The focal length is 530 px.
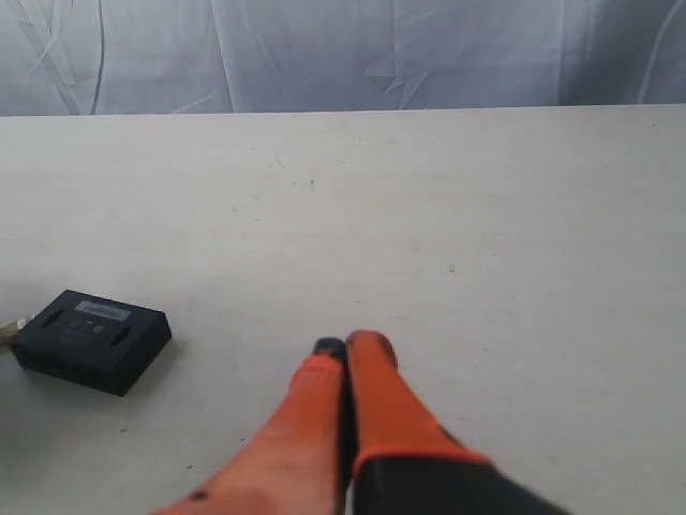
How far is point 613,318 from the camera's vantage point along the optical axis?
364 millimetres

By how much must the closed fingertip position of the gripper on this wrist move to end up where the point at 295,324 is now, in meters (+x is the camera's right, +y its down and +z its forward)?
(-0.034, 0.029, 0.252)

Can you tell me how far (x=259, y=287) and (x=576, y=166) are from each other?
1.134 feet

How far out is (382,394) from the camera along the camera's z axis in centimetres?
8.9

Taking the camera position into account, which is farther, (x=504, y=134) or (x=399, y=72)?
(x=399, y=72)

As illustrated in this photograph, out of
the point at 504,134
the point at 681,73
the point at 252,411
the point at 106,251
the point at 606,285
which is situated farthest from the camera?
the point at 681,73

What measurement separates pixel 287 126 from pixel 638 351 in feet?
1.51

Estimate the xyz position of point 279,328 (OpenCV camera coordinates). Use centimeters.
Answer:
(-4.4, 6.5, 37.0)

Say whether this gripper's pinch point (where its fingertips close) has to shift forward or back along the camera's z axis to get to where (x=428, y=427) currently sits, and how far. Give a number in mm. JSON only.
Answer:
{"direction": "back", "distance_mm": 41}

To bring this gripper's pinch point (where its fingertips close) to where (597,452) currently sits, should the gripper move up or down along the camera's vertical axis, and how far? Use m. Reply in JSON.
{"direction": "down", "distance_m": 0.082}

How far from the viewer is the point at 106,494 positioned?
27.7 cm

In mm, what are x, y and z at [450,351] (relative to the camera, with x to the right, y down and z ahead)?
(71, 76, 345)

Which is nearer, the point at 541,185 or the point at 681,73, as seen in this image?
the point at 541,185

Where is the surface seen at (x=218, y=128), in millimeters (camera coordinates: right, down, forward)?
(-155, -134, 662)

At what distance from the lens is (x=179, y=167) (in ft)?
1.90

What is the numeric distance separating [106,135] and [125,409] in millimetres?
438

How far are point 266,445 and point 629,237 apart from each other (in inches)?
17.32

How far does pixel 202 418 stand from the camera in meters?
0.31

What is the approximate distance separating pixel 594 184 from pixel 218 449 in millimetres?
412

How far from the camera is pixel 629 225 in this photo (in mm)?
451

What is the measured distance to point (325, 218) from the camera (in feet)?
1.58

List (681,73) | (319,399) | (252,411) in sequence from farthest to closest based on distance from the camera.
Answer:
(681,73)
(252,411)
(319,399)

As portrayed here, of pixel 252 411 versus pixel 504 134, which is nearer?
pixel 252 411

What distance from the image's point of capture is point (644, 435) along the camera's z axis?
0.29 m

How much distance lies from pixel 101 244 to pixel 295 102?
1.391 feet

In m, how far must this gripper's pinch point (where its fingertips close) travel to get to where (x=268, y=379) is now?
0.23

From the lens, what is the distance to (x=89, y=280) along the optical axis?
16.62 inches
